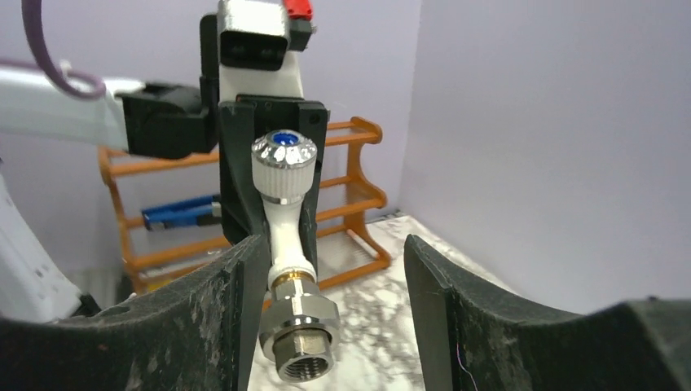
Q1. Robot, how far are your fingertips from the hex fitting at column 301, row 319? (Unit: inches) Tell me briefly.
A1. 1.6 inches away.

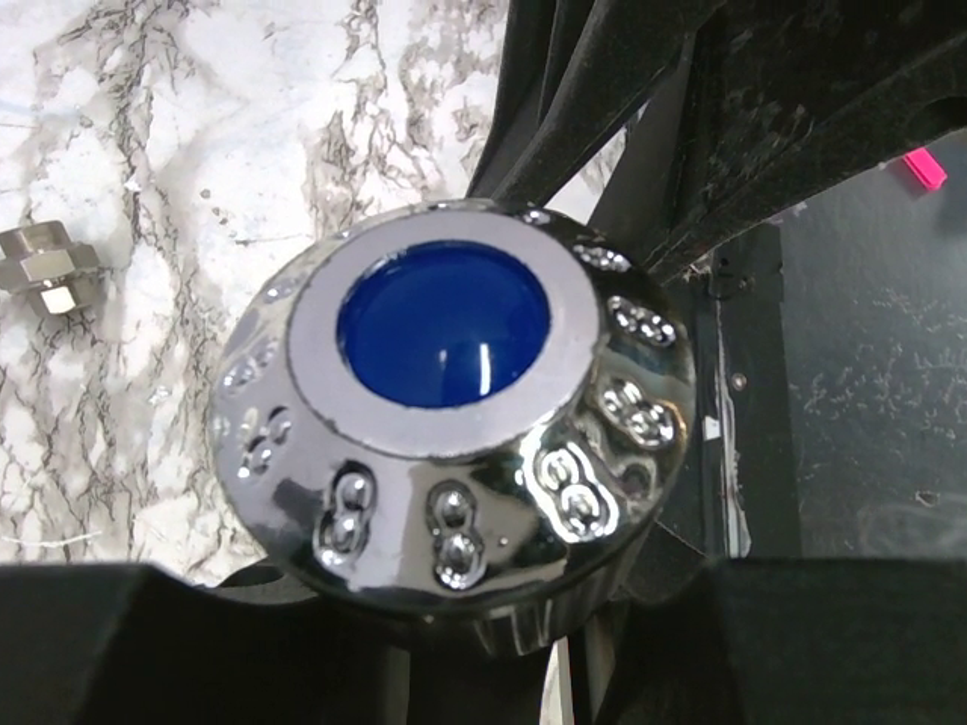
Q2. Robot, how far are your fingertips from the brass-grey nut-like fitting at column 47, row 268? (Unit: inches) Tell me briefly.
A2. 11.1 inches away.

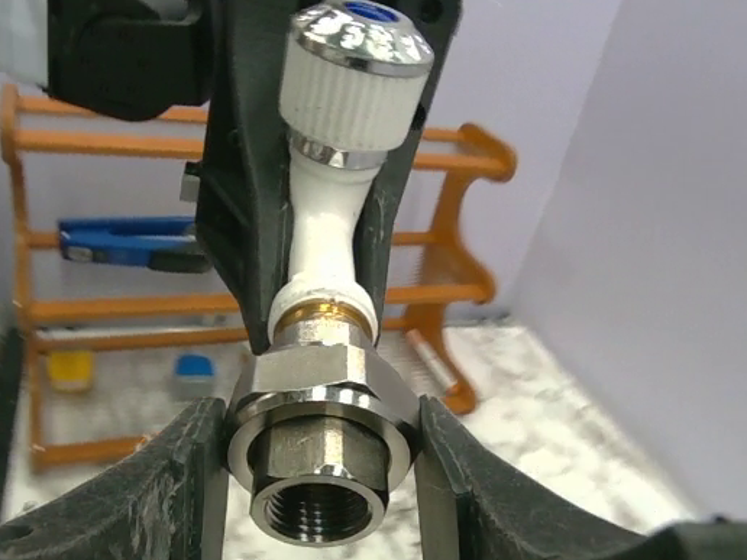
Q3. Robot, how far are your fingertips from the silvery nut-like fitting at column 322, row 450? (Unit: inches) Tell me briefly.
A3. 1.3 inches away.

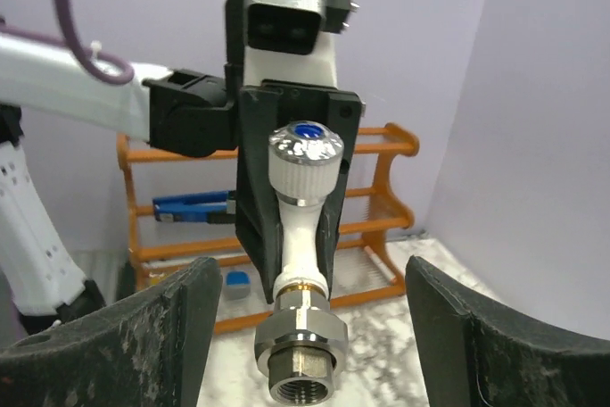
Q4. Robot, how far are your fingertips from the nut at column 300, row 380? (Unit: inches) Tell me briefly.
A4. 1.9 inches away.

